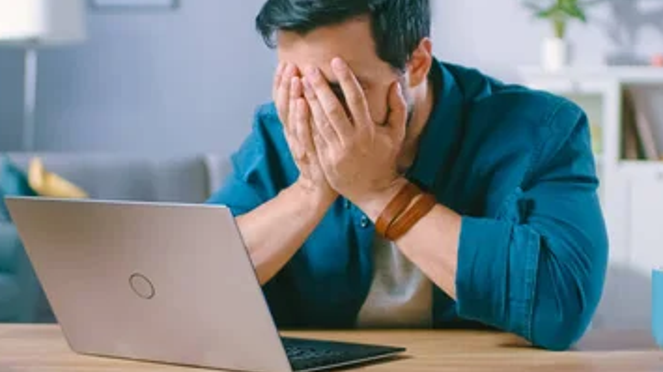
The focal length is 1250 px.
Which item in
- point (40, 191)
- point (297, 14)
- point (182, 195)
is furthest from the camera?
point (182, 195)

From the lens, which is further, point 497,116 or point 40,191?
point 40,191

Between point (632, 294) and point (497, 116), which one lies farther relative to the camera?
point (632, 294)

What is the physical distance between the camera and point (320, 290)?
63.9 inches

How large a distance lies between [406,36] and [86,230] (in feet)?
1.66

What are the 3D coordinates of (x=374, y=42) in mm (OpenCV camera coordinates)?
(52, -173, 1506)

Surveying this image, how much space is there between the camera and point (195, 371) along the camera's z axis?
3.97ft

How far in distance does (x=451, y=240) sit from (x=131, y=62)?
4545 millimetres

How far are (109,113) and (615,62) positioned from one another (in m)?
2.32

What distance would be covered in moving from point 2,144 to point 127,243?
487 centimetres

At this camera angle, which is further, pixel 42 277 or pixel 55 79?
pixel 55 79

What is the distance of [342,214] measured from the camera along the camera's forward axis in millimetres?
1607

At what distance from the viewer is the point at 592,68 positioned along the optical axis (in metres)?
5.25

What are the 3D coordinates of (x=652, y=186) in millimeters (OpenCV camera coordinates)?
(1339, 0, 5227)

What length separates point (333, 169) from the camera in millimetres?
1500

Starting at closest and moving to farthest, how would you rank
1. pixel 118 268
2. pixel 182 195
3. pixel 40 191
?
pixel 118 268 → pixel 40 191 → pixel 182 195

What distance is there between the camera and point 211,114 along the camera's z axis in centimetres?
576

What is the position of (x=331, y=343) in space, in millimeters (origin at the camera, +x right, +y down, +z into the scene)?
(0, 170, 1364)

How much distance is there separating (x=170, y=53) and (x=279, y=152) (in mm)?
4152

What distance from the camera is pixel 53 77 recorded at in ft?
19.1

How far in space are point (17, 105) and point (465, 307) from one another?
15.6ft

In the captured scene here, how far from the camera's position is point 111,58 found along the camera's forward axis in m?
5.81

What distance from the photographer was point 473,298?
1397 mm
